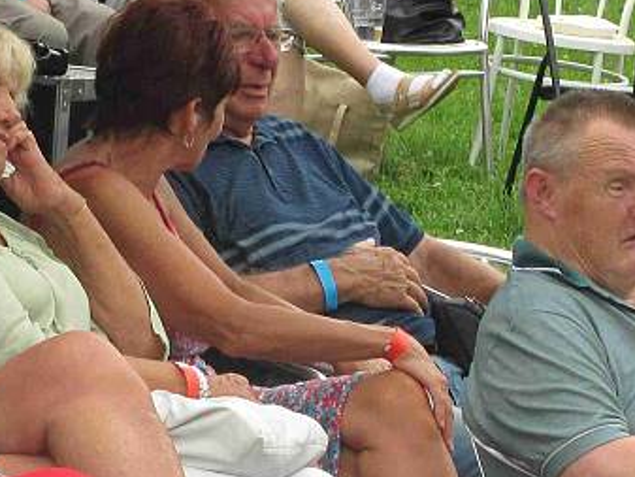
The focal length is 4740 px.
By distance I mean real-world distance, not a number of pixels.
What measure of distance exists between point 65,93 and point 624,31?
892cm

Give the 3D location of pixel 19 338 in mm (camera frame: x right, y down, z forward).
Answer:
(-482, 162, 7682)

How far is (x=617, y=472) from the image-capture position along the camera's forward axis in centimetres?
713

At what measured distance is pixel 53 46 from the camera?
1218 cm

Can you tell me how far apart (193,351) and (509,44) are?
45.9 feet

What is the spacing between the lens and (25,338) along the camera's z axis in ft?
25.3

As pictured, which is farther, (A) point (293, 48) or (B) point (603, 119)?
(A) point (293, 48)

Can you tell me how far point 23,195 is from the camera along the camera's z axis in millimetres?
8295

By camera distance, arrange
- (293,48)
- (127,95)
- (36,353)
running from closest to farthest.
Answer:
(36,353)
(127,95)
(293,48)

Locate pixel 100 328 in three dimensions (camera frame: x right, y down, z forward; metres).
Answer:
(-0.38, 0.16, 8.35)

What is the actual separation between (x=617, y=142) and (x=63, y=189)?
1.09 meters

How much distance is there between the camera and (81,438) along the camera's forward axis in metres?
7.09

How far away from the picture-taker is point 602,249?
7732 millimetres

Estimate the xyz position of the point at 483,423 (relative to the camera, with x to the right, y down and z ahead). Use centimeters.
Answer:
(26, 29, 751)

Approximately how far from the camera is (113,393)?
7.15 meters

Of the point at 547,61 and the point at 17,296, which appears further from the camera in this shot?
the point at 547,61

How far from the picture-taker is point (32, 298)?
313 inches

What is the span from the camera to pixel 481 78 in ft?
59.9

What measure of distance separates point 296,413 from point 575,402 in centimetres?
63

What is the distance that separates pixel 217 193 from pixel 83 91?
1.25 metres

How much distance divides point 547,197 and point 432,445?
50 centimetres

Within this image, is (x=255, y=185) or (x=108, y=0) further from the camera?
(x=108, y=0)

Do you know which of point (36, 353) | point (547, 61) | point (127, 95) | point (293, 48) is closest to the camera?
point (36, 353)
